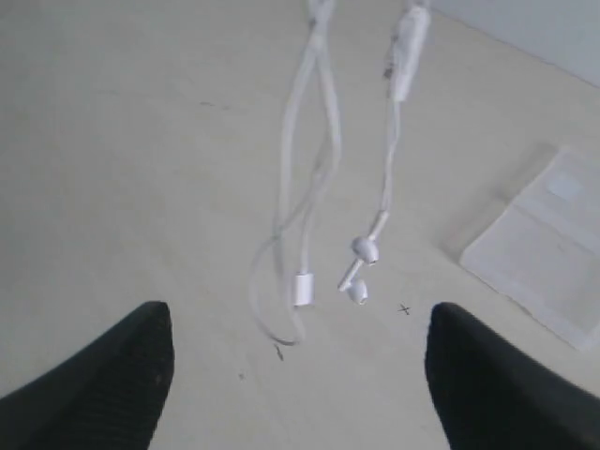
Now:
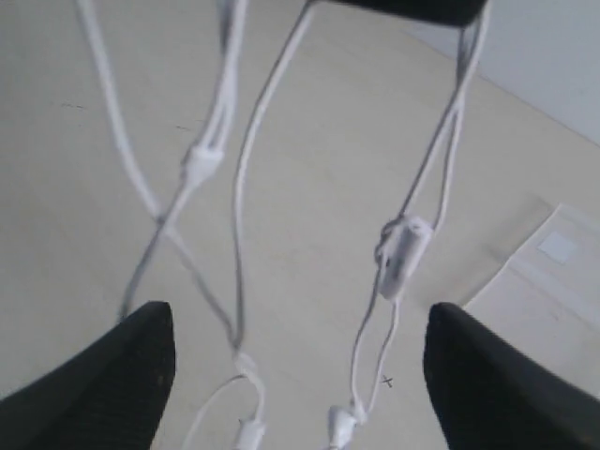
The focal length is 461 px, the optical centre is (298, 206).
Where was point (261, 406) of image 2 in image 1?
[293, 333]
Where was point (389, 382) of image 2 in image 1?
[406, 310]
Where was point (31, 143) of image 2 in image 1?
[72, 125]
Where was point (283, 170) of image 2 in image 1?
[300, 133]
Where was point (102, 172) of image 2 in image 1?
[137, 145]
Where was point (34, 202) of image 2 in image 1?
[81, 175]
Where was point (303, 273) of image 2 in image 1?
[323, 222]
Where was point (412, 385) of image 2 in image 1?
[427, 311]
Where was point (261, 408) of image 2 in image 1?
[293, 335]
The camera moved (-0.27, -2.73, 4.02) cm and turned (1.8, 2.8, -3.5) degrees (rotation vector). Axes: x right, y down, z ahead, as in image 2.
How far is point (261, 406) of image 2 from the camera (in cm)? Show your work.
In image 1: (293, 333)
Lens distortion: small
With the camera's turn undone = (293, 333) rotated by (-1.8, -2.8, 3.5) degrees = (262, 348)
Shift in y = 348 − 406 = -58 px
Pixels from centre = 348 − 206 = 142 px
Depth = (focal length × move down − pixels from centre × move ahead) ÷ shift = (461 × (-2.73) − 142 × 4.02) ÷ (-58) = (-1258.53 − 570.84) ÷ (-58) = -1829.37 ÷ (-58) = 31.5 cm
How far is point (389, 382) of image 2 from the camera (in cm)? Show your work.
In image 1: (406, 310)
Lens distortion: small
With the camera's turn undone = (406, 310) rotated by (-1.8, -2.8, 3.5) degrees = (376, 330)
Shift in y = 330 − 382 = -52 px
Pixels from centre = 330 − 206 = 124 px
Depth = (focal length × move down − pixels from centre × move ahead) ÷ shift = (461 × (-2.73) − 124 × 4.02) ÷ (-52) = (-1258.53 − 498.48) ÷ (-52) = -1757.01 ÷ (-52) = 33.8 cm
